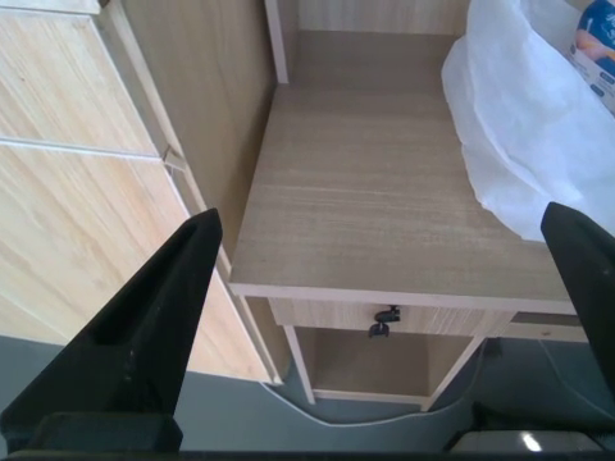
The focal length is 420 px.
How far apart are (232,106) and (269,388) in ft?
2.501

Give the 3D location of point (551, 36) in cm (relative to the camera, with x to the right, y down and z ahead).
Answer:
(30.9, -24.7, 52.5)

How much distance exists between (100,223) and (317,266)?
25.3cm

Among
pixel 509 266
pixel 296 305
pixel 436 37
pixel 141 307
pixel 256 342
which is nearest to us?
pixel 141 307

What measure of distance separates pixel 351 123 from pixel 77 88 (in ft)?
1.049

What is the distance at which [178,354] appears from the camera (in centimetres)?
10.1

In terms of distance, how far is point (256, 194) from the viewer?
1.622 ft

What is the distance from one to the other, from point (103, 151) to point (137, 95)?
0.079 meters

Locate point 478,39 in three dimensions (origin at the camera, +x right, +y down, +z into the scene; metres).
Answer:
(0.188, -0.212, 0.464)

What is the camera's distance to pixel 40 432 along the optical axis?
2.68 inches

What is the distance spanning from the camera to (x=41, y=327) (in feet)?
2.993

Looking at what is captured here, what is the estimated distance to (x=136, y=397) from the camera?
0.267 feet

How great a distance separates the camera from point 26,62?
322 millimetres

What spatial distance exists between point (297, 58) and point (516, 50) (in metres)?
0.332

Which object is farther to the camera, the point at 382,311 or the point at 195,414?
the point at 195,414

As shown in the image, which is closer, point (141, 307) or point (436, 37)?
point (141, 307)

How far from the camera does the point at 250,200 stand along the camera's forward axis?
0.489 metres

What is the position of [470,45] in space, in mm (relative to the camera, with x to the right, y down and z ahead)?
(184, -209, 475)

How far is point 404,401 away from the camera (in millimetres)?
980

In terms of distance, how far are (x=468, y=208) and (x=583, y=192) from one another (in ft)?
0.372

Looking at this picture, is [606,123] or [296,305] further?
[296,305]

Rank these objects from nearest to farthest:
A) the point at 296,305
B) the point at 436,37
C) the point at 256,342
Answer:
1. the point at 296,305
2. the point at 436,37
3. the point at 256,342

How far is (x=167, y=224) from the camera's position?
1.547 ft
